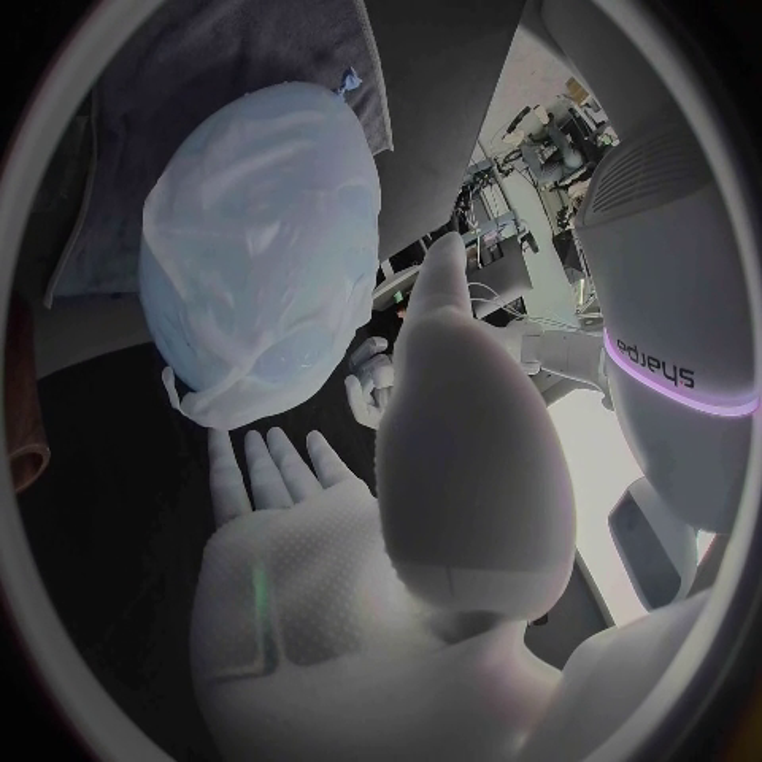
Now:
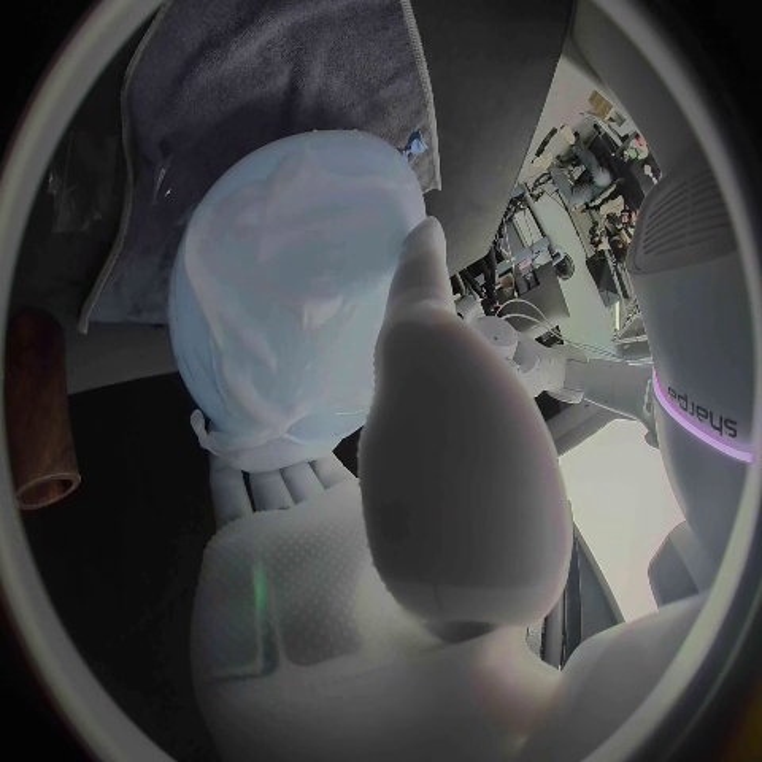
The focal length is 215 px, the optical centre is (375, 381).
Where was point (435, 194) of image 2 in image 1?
[388, 155]
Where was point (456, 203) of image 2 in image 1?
[411, 167]
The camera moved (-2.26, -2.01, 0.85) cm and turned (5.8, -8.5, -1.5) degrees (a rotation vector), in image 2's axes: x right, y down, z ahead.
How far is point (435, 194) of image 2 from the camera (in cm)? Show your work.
Same point in image 1: (388, 155)
Lens distortion: too large to triangulate
Estimated depth ≈ 25.9 cm
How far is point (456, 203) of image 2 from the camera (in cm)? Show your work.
Same point in image 1: (411, 167)
Lens distortion: too large to triangulate
Estimated depth ≈ 29.7 cm
